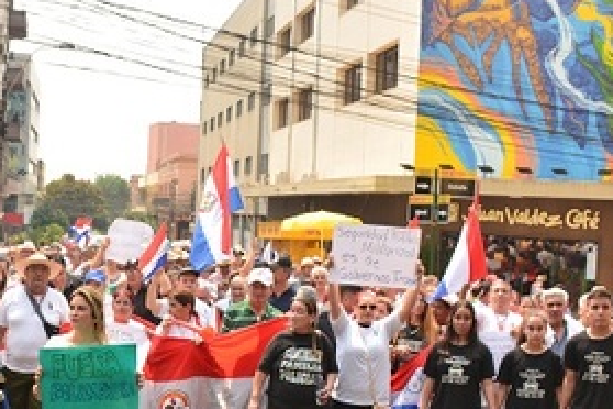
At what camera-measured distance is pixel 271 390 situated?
923 centimetres

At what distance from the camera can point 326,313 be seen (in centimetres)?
991

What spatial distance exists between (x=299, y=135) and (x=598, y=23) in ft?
53.9

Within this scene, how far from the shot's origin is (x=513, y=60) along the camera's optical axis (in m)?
36.1

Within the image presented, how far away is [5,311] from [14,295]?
0.15 m

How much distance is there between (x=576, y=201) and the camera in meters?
35.0

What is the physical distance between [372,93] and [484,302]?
2762cm

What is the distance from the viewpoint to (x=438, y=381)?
9468mm

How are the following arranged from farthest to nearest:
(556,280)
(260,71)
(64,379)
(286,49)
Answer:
1. (260,71)
2. (286,49)
3. (556,280)
4. (64,379)

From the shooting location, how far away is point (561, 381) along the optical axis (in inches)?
369

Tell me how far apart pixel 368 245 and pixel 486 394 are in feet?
5.20

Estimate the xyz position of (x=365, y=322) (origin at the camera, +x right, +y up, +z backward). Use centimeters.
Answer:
(48, -97, -980)

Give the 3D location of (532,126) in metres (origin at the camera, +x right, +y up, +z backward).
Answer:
(6.67, 2.29, -36.13)

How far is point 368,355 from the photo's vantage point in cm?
961

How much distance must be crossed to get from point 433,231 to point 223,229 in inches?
440

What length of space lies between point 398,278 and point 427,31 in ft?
88.1

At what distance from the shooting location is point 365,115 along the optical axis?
39.8 m

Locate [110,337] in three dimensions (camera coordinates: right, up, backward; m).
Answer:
(-1.59, -1.09, -9.51)

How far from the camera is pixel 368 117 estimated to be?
39519 mm

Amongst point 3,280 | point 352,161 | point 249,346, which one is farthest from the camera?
point 352,161

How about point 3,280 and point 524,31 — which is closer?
point 3,280

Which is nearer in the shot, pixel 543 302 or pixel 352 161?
pixel 543 302

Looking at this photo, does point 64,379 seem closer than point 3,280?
Yes
